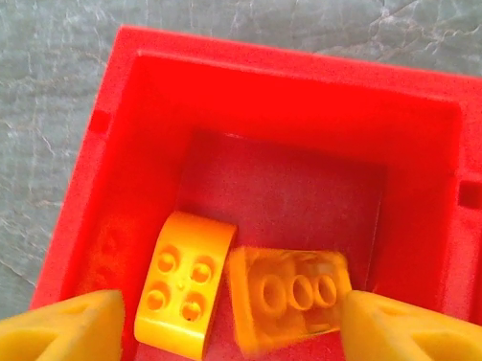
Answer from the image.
Project the fingertip-to-red containers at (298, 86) vector onto the approach axis: how long is it (cm)?
4.9 centimetres
Project the fingertip-to-curved orange brick vector onto the approach axis: how long is it (cm)?
5.0 centimetres
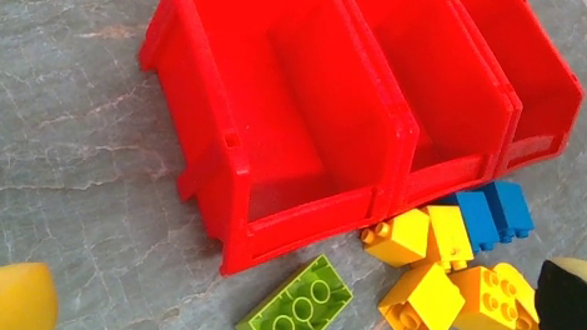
Project the fingertip-to-loose lime green brick vector onto the approach axis: how long is it (cm)?
13.2 centimetres
Project the fingertip-to-legos vector onto the approach axis: how long is it (cm)?
16.7 centimetres
